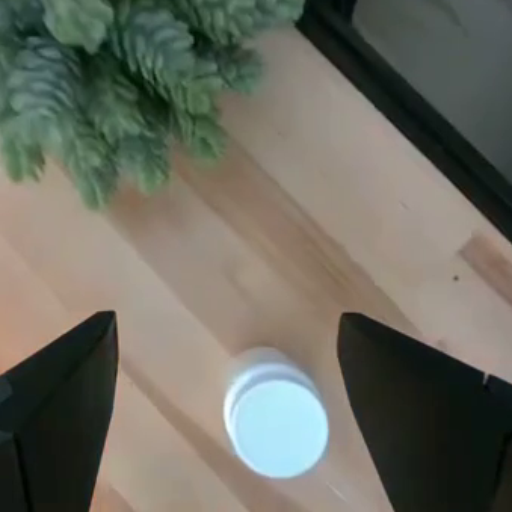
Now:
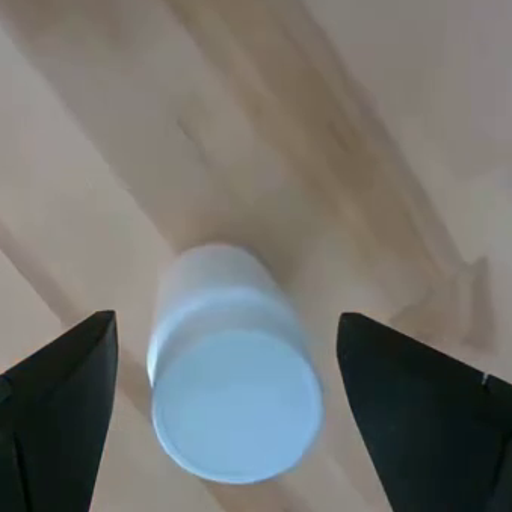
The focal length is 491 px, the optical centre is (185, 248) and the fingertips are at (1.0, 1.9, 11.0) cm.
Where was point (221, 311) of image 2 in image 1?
[263, 376]
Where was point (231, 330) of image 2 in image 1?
[271, 382]
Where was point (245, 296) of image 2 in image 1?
[278, 368]
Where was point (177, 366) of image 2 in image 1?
[241, 410]
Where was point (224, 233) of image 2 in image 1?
[261, 340]
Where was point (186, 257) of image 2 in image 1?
[239, 357]
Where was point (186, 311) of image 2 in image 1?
[243, 380]
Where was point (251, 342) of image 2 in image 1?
[283, 389]
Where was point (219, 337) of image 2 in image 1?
[264, 388]
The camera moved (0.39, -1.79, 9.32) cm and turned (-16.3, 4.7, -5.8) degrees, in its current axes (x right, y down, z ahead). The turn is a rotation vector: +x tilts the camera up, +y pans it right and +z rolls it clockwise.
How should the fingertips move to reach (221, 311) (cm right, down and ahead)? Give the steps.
Match in image 1: (263, 376)
Lens distortion: small
Corrected for the turn = (263, 376) rotated by (16.3, -4.7, 5.8) degrees = (214, 238)
Parallax in y = 238 - 311 = -73 px
Pixels from centre = 238 - 248 = -10 px
Depth = (focal length × move down - pixels from centre × move ahead) / parallax = (491 × (-1.79) - (-10) × 9.32) / (-73) = (-878.89 - (-93.2)) / (-73) = -785.69 / (-73) = 10.8 cm
Right of the camera = (x - centre x) × depth / focal length = (221 - 185) × 10.8 / 491 = 0.8 cm
Down from the camera = (y - centre y) × depth / focal length = (311 - 248) × 10.8 / 491 = 1.4 cm
Offset = (right, down, depth) - fingertips = (0.8, 1.4, 10.8) - (1.0, 1.9, 11.0) = (-0.2, -0.5, -0.2) cm
Would closing now pinch that exact spot? yes
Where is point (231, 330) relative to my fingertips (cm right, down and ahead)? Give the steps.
Match in image 1: (271, 382)
Lens distortion: small
Corrected for the turn = (271, 382) rotated by (16.3, -4.7, 5.8) degrees = (221, 244)
Parallax in y = 244 - 330 = -86 px
Pixels from centre = 244 - 248 = -4 px
Depth = (focal length × move down - pixels from centre × move ahead) / parallax = (491 × (-1.79) - (-4) × 9.32) / (-86) = (-878.89 - (-37.28)) / (-86) = -841.61 / (-86) = 9.8 cm
Right of the camera = (x - centre x) × depth / focal length = (231 - 185) × 9.8 / 491 = 0.9 cm
Down from the camera = (y - centre y) × depth / focal length = (330 - 248) × 9.8 / 491 = 1.6 cm
Offset = (right, down, depth) - fingertips = (0.9, 1.6, 9.8) - (1.0, 1.9, 11.0) = (-0.1, -0.3, -1.2) cm
Would closing now pinch that exact spot? yes
